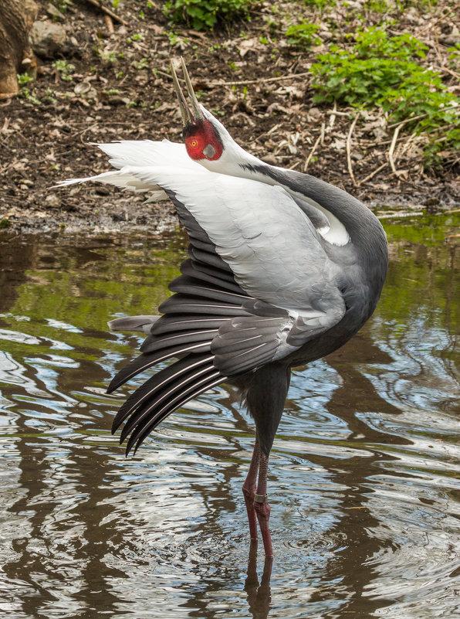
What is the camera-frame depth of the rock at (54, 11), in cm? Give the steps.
Edges: (46, 5), (63, 20)
Real span parallel to the image plane ≈ 32.5 cm
Apparent span = sqrt((63 - 46)^2 + (20 - 5)^2) = 23 px
Focal length ≈ 840 px
Depth = focal length * real span / apparent span = 840 * 32.5 / 23 = 1187.0 cm
